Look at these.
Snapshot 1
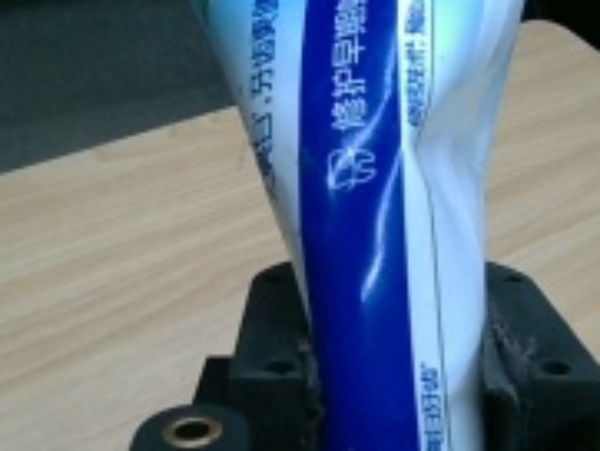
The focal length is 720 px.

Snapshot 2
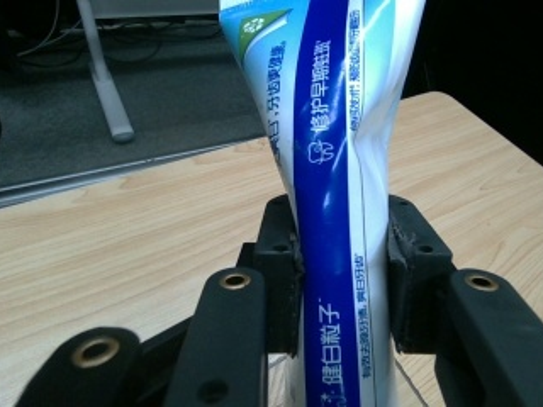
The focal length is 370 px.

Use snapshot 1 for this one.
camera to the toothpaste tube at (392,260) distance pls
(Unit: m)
0.081 m
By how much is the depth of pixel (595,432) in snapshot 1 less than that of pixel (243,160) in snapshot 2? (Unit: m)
0.318 m
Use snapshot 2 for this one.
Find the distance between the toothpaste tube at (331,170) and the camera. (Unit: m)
0.080 m
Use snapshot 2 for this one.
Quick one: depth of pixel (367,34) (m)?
0.078 m
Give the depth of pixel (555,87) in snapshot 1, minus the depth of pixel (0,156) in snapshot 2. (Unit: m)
-0.695 m
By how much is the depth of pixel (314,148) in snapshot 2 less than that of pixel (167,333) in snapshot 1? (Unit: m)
0.257 m
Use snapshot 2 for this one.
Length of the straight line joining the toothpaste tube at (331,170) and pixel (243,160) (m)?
0.317 m
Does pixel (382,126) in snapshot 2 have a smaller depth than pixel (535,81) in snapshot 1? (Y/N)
Y
